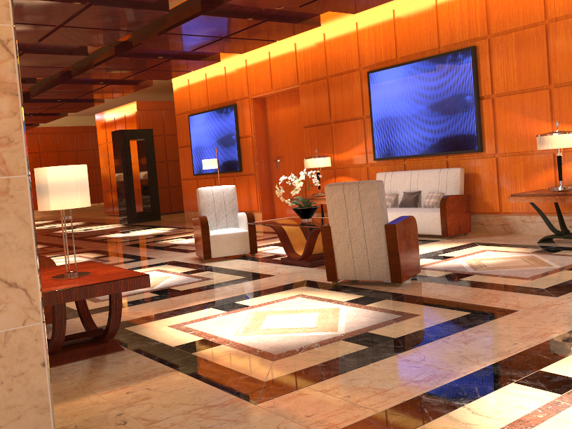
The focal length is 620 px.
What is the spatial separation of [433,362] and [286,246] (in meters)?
4.03

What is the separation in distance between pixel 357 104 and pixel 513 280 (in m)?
5.56

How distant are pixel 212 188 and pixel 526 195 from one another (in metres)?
3.98

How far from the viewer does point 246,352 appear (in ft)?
12.9

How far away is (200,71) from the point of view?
46.6ft

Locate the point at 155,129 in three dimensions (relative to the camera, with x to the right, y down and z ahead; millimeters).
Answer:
(-4006, -2609, 18808)

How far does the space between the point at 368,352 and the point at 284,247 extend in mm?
3704

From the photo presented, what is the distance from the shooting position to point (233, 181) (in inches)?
534

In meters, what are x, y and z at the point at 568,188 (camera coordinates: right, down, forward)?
(3.18, -0.30, 7.16)

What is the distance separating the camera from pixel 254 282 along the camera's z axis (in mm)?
6325

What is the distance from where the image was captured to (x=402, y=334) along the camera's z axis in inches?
161

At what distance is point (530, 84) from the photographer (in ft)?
26.4

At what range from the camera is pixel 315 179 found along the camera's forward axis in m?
7.68

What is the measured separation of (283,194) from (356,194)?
7.34 meters

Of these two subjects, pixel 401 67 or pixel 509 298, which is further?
pixel 401 67

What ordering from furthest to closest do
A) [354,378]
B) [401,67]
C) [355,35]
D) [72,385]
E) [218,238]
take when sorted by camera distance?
[355,35] → [401,67] → [218,238] → [72,385] → [354,378]

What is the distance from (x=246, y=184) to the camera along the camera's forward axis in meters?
13.2

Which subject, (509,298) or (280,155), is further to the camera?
(280,155)

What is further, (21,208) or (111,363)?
(111,363)

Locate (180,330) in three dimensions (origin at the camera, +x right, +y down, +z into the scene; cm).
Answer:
(-78, 86, 461)

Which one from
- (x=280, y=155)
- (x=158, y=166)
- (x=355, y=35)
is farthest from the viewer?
(x=158, y=166)

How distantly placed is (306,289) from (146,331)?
171cm

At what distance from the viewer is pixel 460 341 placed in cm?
385
